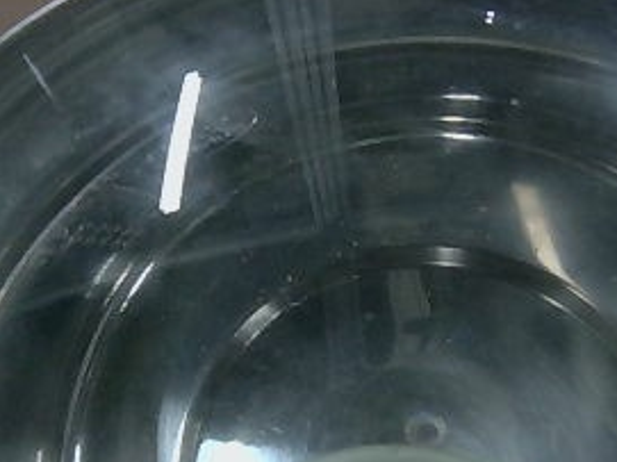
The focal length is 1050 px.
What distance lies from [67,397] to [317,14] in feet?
0.358

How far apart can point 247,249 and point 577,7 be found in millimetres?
102

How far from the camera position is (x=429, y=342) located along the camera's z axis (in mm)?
272

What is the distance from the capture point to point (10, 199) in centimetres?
20.0

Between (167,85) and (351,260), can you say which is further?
(351,260)

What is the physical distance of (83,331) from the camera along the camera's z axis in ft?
0.790

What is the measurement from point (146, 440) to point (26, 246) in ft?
0.264

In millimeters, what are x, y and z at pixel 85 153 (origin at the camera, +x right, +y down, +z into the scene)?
(-42, -15, 202)

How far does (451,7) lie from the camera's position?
0.642ft

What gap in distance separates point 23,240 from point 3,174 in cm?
1.7

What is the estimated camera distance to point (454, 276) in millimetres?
268

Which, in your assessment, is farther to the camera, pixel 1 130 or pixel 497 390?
pixel 497 390

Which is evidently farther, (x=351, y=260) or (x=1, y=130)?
(x=351, y=260)

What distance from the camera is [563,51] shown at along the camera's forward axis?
197mm

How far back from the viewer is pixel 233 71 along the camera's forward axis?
8.00 inches

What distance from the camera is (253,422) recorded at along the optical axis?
0.909ft

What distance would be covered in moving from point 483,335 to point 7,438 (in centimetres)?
12.0

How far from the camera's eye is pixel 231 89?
0.677 feet

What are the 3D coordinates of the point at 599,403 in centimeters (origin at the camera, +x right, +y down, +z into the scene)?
(7.4, 4.4, 26.5)

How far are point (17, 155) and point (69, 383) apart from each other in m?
0.070

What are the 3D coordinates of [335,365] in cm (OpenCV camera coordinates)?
(0.7, 3.5, 27.5)
